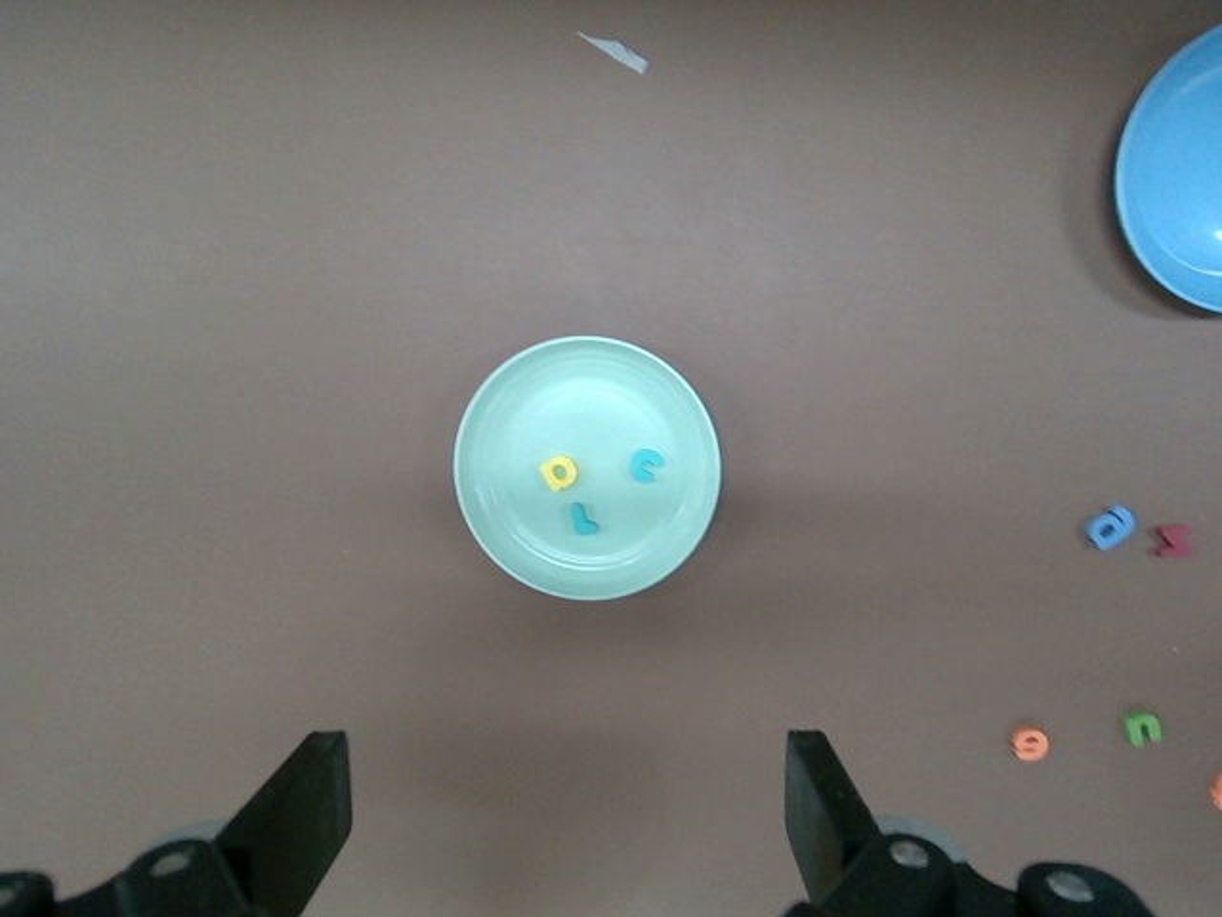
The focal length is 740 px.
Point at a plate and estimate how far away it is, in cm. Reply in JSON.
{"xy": [587, 457], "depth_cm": 56.8}
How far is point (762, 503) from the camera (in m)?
0.574
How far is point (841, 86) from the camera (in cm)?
52.9
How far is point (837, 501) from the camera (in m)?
0.571
